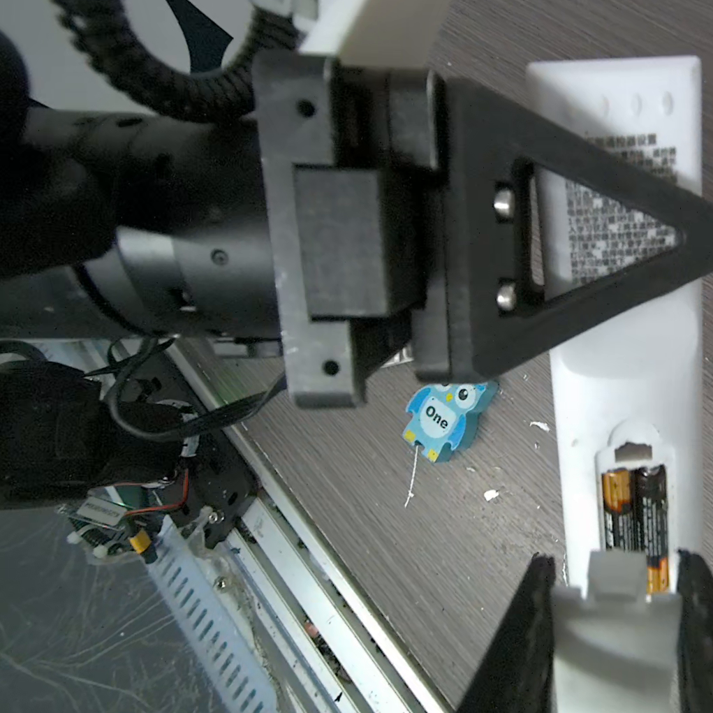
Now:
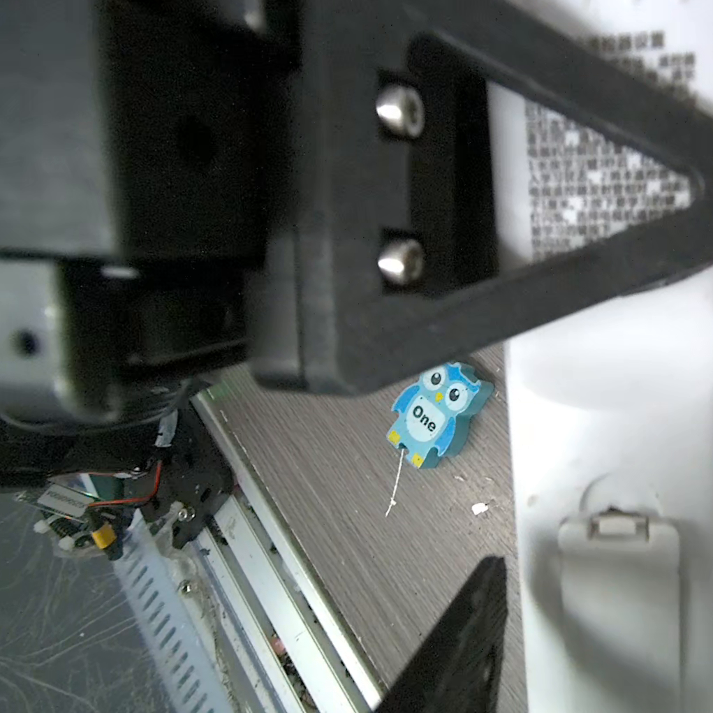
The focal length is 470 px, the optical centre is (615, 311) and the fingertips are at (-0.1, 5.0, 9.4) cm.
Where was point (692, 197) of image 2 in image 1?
[676, 239]
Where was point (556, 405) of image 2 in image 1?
[589, 378]
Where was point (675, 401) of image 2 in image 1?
[667, 369]
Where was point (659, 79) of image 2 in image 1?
[654, 164]
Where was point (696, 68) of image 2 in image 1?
[676, 157]
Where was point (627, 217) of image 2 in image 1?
[635, 253]
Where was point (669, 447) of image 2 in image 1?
[664, 400]
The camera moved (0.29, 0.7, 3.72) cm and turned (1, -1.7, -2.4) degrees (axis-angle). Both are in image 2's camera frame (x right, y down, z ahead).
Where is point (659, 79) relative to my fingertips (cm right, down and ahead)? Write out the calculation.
In image 1: (654, 164)
Lens distortion: small
Corrected for the turn = (654, 164) rotated by (-1, 1.7, 2.4) degrees = (674, 175)
Parallax in y = 175 - 79 = 96 px
Pixels from centre = 175 - 311 = -136 px
Depth = (focal length × move down - pixels from centre × move ahead) / parallax = (470 × 0.7 - (-136) × 3.72) / 96 = (329 - (-505.92)) / 96 = 834.92 / 96 = 8.7 cm
Right of the camera ≈ 0.8 cm
Down from the camera ≈ -4.0 cm
Offset = (right, down, depth) - fingertips = (0.8, -4.0, 8.7) - (-0.1, 5.0, 9.4) = (0.9, -9.0, -0.7) cm
Would the fingertips close on that exact spot? no
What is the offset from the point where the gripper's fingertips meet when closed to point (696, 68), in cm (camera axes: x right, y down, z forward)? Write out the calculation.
In image 1: (676, 157)
Lens distortion: small
Corrected for the turn = (676, 157) rotated by (-1, 1.7, 2.4) degrees = (696, 168)
Parallax in y = 168 - 68 = 100 px
Pixels from centre = 168 - 311 = -143 px
Depth = (focal length × move down - pixels from centre × move ahead) / parallax = (470 × 0.7 - (-143) × 3.72) / 100 = (329 - (-531.96)) / 100 = 860.96 / 100 = 8.6 cm
Right of the camera ≈ 1.5 cm
Down from the camera ≈ -4.2 cm
Offset = (right, down, depth) - fingertips = (1.5, -4.2, 8.6) - (-0.1, 5.0, 9.4) = (1.6, -9.2, -0.8) cm
Would the fingertips close on that exact spot? no
